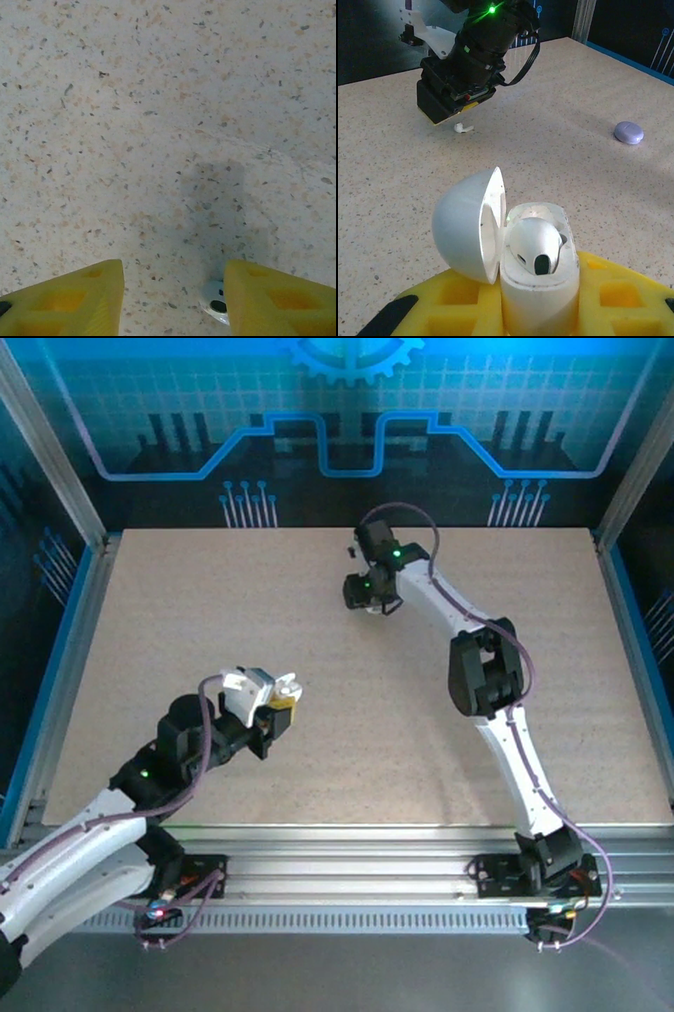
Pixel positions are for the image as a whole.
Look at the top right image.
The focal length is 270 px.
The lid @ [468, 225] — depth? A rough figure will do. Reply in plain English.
As far as I can tell, the lid @ [468, 225] is 7 centimeters from the camera.
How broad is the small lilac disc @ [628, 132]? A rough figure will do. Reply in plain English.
To grasp the small lilac disc @ [628, 132], the gripper must open about 5 centimeters.
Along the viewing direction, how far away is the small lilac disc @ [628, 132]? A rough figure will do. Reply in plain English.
From the lens, the small lilac disc @ [628, 132] is about 46 centimeters away.
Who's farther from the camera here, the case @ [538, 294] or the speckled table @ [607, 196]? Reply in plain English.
Between the case @ [538, 294] and the speckled table @ [607, 196], the one lying at greater depth is the speckled table.
